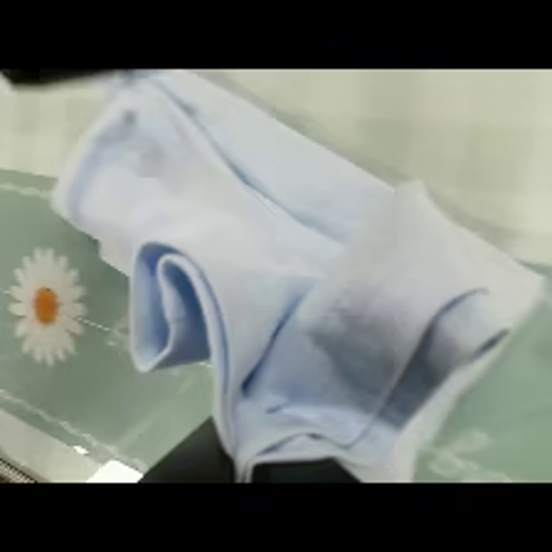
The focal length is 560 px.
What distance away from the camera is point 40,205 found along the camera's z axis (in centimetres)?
60.3

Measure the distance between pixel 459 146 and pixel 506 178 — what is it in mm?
37

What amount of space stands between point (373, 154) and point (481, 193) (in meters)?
0.081

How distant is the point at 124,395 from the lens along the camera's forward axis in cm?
55.1

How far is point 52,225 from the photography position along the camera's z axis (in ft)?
1.951

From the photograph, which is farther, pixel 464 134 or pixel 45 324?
pixel 45 324

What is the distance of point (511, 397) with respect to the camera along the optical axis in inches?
14.31

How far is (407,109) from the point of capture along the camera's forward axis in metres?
0.392

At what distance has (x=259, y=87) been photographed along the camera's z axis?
0.450 meters

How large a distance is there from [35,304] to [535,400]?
0.489 meters

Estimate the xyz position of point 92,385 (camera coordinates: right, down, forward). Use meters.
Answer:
(-0.149, 0.080, 0.573)

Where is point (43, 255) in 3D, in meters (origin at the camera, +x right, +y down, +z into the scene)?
(-0.212, -0.056, 0.608)

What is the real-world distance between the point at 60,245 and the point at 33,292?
6.8 centimetres

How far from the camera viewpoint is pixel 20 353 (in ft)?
2.095

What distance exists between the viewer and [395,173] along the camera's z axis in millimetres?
399

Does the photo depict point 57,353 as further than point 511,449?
Yes

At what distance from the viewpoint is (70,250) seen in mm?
583

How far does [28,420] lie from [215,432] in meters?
0.527

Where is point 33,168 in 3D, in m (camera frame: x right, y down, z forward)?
(-0.222, -0.149, 0.609)

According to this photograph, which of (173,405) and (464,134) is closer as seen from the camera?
(464,134)

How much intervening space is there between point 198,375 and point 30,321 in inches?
9.18
